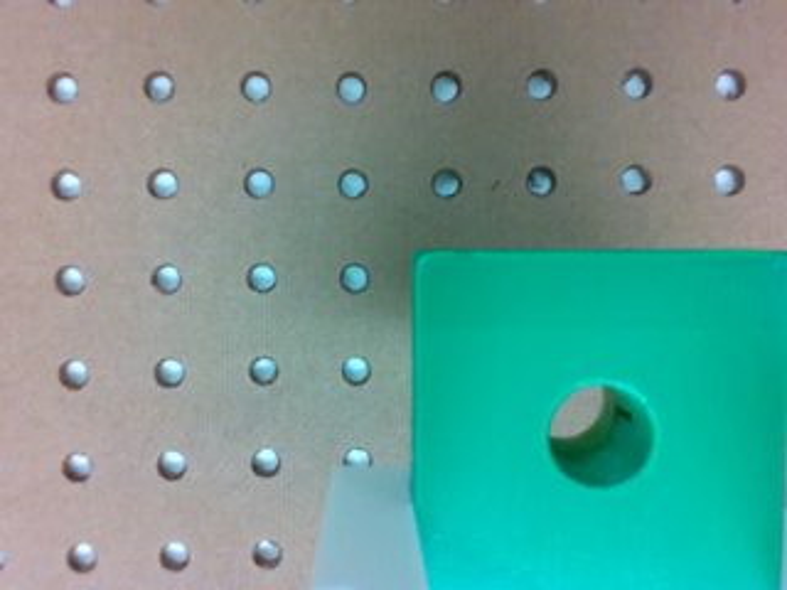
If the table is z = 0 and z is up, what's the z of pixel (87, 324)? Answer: 0 cm
